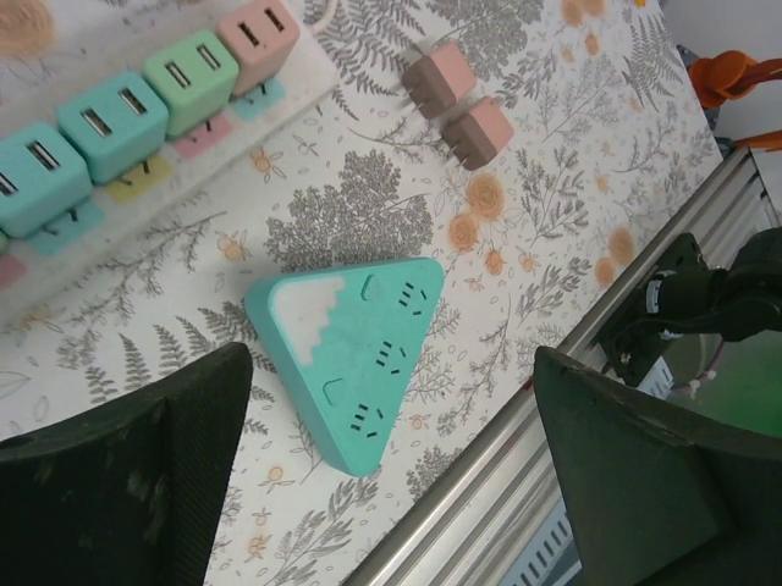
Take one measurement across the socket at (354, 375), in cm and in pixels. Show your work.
Physical span ≈ 12.8 cm
Opposite edges: (342, 268), (366, 474)
Span in pixels = √((366 − 342)² + (474 − 268)²) = 207 px
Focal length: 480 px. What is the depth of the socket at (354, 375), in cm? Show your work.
Distance = focal length × physical span ÷ span in pixels = 480 × 12.8 ÷ 207 = 29.7 cm
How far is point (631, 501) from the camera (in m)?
0.086
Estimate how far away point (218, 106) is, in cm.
25.2
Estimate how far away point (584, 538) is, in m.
0.108
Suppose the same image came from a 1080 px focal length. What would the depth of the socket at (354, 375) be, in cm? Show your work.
Distance = focal length × physical span ÷ span in pixels = 1080 × 12.8 ÷ 207 = 66.8 cm
